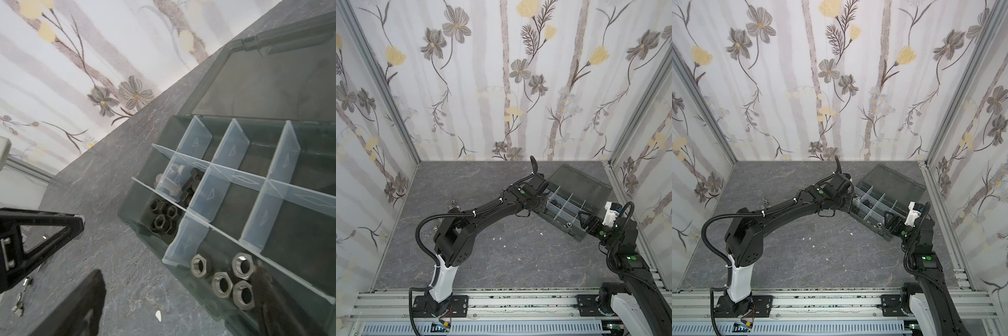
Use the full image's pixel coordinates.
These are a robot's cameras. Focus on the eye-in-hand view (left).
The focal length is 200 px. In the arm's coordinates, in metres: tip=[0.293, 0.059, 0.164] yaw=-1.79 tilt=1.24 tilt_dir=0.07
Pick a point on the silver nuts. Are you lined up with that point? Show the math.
Silver nuts: pixel (222, 283)
Where the gripper would land if lowered straight down: (279, 305)
Error right in the image: about -0.053 m
Error up in the image: about 0.023 m
Image right, in the arm's axes = (cos(yaw), sin(yaw)) = (cos(-1.79), sin(-1.79)) = (-0.217, -0.976)
Image up, in the arm's axes = (-sin(yaw), cos(yaw)) = (0.976, -0.217)
Move = error right * image right + error up * image up = -0.053 * (-0.217, -0.976) + 0.023 * (0.976, -0.217) = (0.034, 0.047) m
New position = tip + move = (0.293, 0.059) + (0.034, 0.047) = (0.327, 0.106) m
Distance to move = sqrt(0.034^2 + 0.047^2) = 0.058 m
Lined up (within 0.02 m)? 0.058 >= 0.02, so no
